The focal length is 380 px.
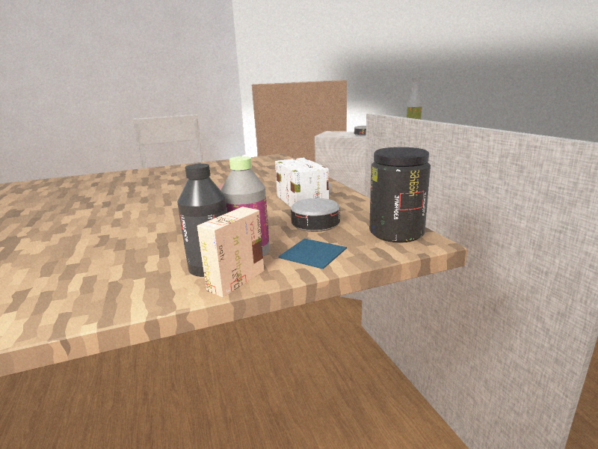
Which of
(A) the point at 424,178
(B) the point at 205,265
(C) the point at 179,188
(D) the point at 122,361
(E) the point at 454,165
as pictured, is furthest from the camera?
(D) the point at 122,361

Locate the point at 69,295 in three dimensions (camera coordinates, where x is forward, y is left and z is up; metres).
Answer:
(0.468, 0.284, -0.088)

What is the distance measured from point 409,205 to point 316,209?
0.502 ft

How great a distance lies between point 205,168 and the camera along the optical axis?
0.470m

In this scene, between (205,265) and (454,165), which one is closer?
(205,265)

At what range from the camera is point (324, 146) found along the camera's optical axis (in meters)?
1.690

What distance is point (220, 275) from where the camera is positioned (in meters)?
0.439

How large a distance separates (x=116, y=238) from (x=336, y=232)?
37.0 centimetres

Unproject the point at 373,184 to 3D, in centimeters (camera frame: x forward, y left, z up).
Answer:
(57.2, -11.2, 6.0)

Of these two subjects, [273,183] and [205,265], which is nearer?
[205,265]

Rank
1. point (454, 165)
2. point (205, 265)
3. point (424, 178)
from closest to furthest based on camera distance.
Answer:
point (205, 265), point (424, 178), point (454, 165)

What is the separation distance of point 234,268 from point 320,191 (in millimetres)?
317

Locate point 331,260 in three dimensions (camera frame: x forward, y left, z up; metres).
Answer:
(0.526, -0.045, -0.049)

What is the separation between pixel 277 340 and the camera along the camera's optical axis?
1641mm

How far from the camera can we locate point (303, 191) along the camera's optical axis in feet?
2.343

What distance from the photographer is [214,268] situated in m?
0.441

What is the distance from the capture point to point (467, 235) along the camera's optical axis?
999 mm

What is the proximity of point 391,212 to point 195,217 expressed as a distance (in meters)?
0.279

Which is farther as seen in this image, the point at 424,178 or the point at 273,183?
the point at 273,183

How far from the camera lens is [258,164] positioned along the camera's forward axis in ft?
3.794

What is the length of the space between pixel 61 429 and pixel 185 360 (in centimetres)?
45.3

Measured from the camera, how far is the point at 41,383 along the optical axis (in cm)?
145.5

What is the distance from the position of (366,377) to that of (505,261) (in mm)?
750
